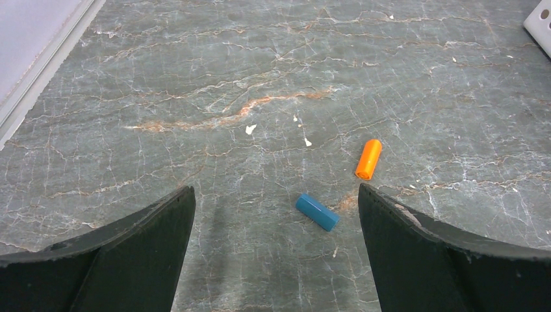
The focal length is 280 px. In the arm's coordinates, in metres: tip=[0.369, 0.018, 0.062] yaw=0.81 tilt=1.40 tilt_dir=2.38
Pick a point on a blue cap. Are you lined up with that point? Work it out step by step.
Blue cap: pixel (326, 218)
Spot straight below the gripper: (275, 221)
Offset right in the picture ≈ 0.033 m
Offset up in the picture ≈ 0.000 m
Picture right, in the arm's axes = (cos(yaw), sin(yaw)) = (cos(0.81), sin(0.81)) = (0.689, 0.724)
Picture up, in the arm's axes = (-sin(yaw), cos(yaw)) = (-0.724, 0.689)
Move = offset right * picture right + offset up * picture up = 0.033 * (0.689, 0.724) + 0.000 * (-0.724, 0.689) = (0.023, 0.024) m
Target = tip + move = (0.369, 0.018) + (0.023, 0.024) = (0.392, 0.042) m
Length of the move = sqrt(0.023^2 + 0.024^2) = 0.033 m
Lined up (within 0.02 m)? 0.033 >= 0.02, so no
